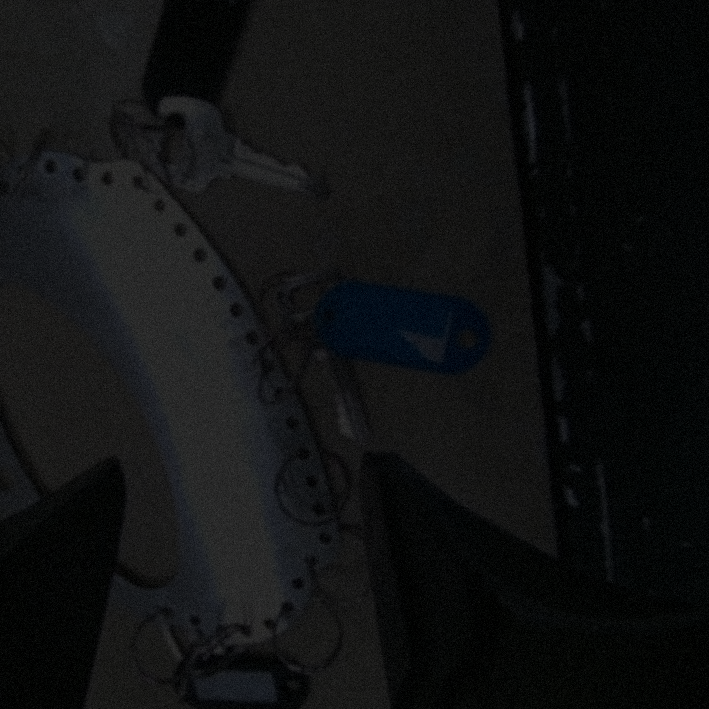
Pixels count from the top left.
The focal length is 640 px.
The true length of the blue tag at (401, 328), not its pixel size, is 2.0 inches.
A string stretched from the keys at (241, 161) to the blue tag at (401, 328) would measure 2.6 inches.
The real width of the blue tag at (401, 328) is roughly 0.9 inches.
